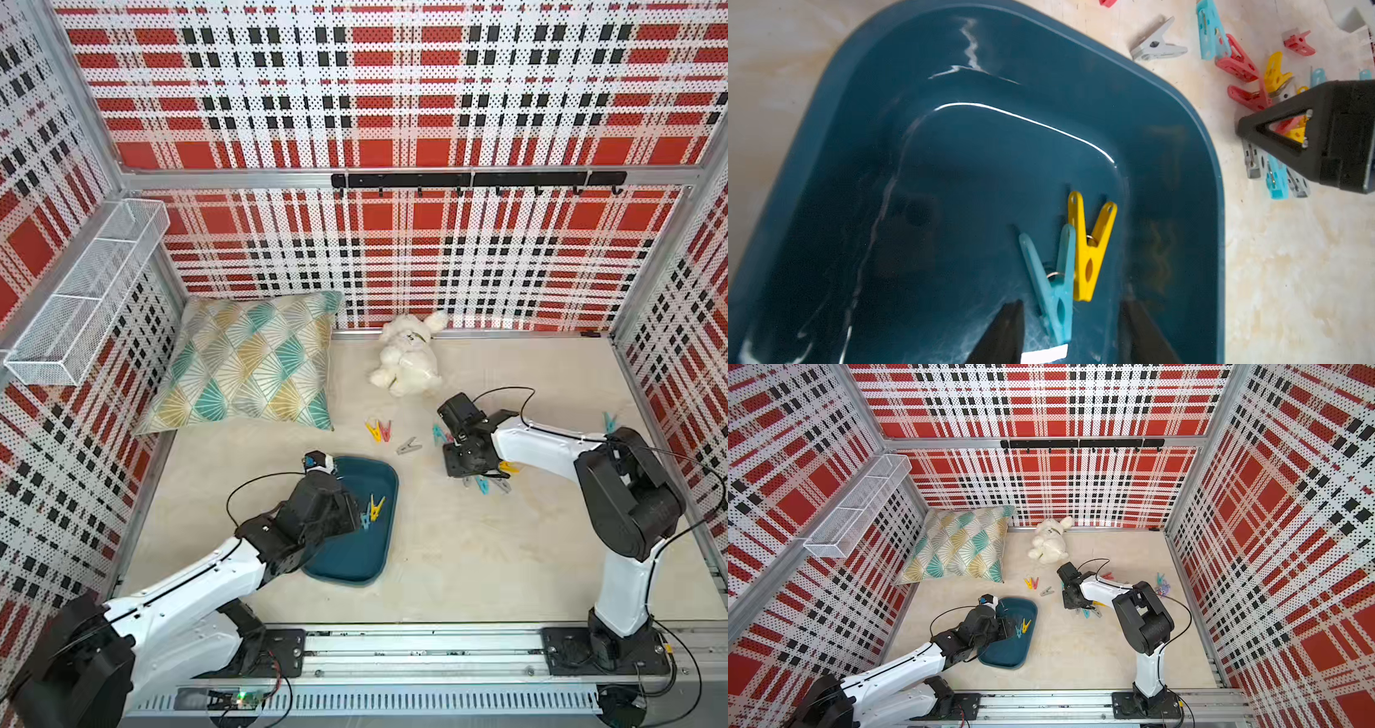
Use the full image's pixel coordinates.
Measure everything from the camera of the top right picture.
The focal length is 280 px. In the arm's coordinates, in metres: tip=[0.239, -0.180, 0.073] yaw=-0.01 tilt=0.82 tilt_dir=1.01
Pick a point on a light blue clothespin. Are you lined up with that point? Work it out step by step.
Light blue clothespin: at (1052, 288)
Where the gripper would land if lowered straight down: (1013, 283)
Gap right in the image ≈ 0.017 m
Gap up in the image ≈ -0.002 m
Image right, in the arm's axes = (cos(yaw), sin(yaw)) = (cos(-0.01), sin(-0.01)) = (1.000, -0.010)
Image up, in the arm's axes = (-sin(yaw), cos(yaw)) = (0.010, 1.000)
Move = gap right * image right + gap up * image up = 0.017 * (1.000, -0.010) + (-0.002) * (0.010, 1.000) = (0.017, -0.002) m
New position = tip + move = (0.239, -0.180) + (0.017, -0.002) = (0.256, -0.182) m
Length of the move = sqrt(0.017^2 + (-0.002)^2) = 0.017 m
Lined up (within 0.02 m)? 0.017 < 0.02, so yes
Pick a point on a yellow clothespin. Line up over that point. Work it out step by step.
Yellow clothespin: at (1092, 248)
Where the gripper would land if lowered straight down: (1013, 283)
Gap right in the image ≈ 0.042 m
Gap up in the image ≈ 0.015 m
Image right, in the arm's axes = (cos(yaw), sin(yaw)) = (cos(-0.01), sin(-0.01)) = (1.000, -0.010)
Image up, in the arm's axes = (-sin(yaw), cos(yaw)) = (0.010, 1.000)
Move = gap right * image right + gap up * image up = 0.042 * (1.000, -0.010) + 0.015 * (0.010, 1.000) = (0.042, 0.015) m
New position = tip + move = (0.239, -0.180) + (0.042, 0.015) = (0.281, -0.165) m
Length of the move = sqrt(0.042^2 + 0.015^2) = 0.045 m
Lined up before the move (within 0.02 m)? 0.045 >= 0.02, so no
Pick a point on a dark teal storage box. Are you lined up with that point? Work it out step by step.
Dark teal storage box: at (925, 42)
Where the gripper would land if lowered straight down: (1013, 283)
Gap right in the image ≈ -0.051 m
Gap up in the image ≈ 0.086 m
Image right, in the arm's axes = (cos(yaw), sin(yaw)) = (cos(-0.01), sin(-0.01)) = (1.000, -0.010)
Image up, in the arm's axes = (-sin(yaw), cos(yaw)) = (0.010, 1.000)
Move = gap right * image right + gap up * image up = -0.051 * (1.000, -0.010) + 0.086 * (0.010, 1.000) = (-0.050, 0.087) m
New position = tip + move = (0.239, -0.180) + (-0.050, 0.087) = (0.189, -0.093) m
Length of the move = sqrt((-0.050)^2 + 0.087^2) = 0.100 m
Lined up (within 0.02 m)? 0.100 >= 0.02, so no
